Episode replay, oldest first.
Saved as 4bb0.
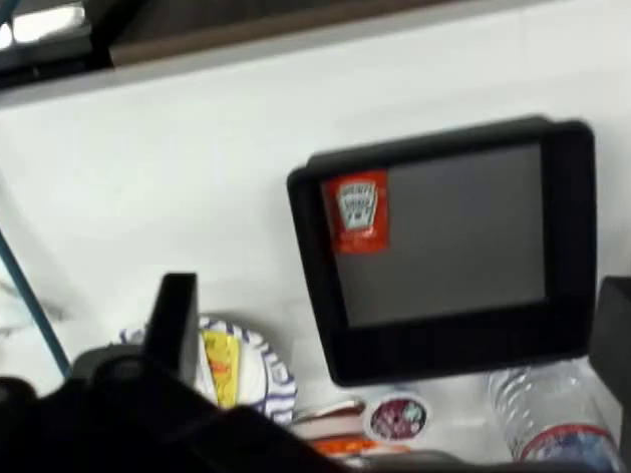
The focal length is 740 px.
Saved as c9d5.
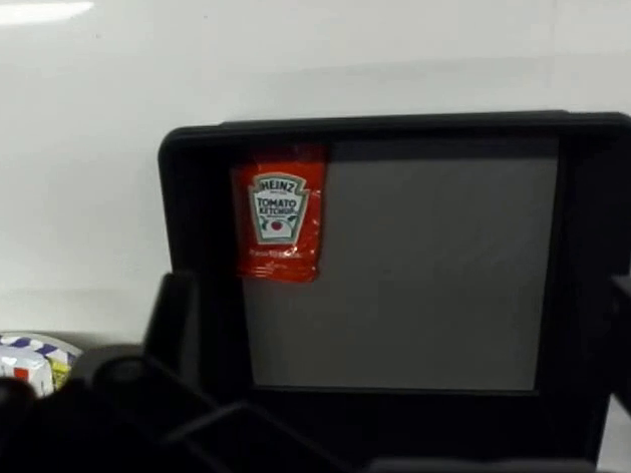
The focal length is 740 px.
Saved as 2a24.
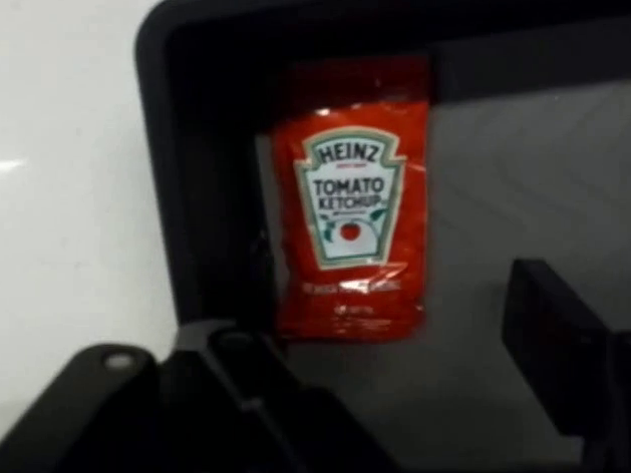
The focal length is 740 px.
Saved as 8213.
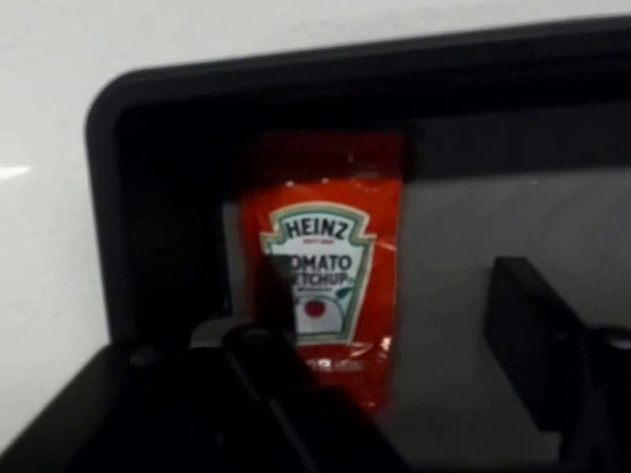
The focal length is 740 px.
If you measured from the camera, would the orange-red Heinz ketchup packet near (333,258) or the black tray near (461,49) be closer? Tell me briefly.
Looks like the black tray.
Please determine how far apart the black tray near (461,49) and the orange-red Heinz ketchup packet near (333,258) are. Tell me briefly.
Roughly 65 millimeters in a straight line.
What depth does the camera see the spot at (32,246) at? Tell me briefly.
182 millimeters or so.
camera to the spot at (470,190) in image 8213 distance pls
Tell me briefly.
Roughly 179 millimeters.
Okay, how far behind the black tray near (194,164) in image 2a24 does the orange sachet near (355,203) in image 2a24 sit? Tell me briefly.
by 34 millimeters
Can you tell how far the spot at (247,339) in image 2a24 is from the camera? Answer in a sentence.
It's 126 millimeters away.
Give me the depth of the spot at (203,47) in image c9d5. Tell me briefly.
Maybe 301 millimeters.
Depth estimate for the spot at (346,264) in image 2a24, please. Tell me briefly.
Around 189 millimeters.
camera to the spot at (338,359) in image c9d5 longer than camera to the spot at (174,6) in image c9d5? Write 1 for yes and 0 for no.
1
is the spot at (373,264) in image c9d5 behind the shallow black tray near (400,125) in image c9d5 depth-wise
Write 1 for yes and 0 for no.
1
